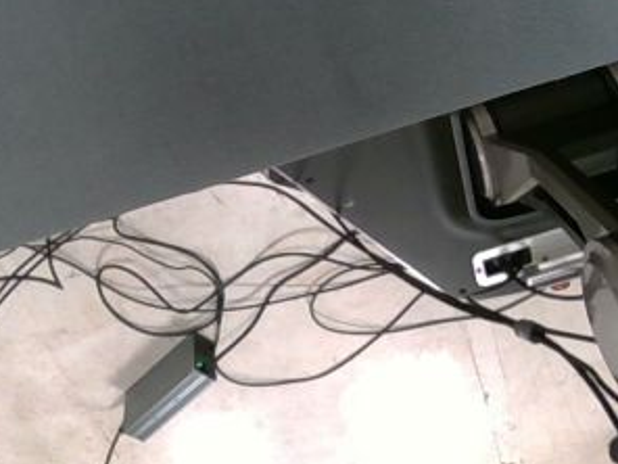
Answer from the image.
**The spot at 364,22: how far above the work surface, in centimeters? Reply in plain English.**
Its height is 0.0 cm.

